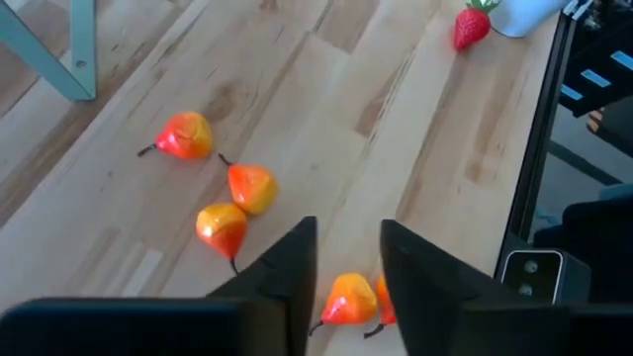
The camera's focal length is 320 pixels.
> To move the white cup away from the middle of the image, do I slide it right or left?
right
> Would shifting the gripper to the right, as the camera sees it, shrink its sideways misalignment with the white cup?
yes
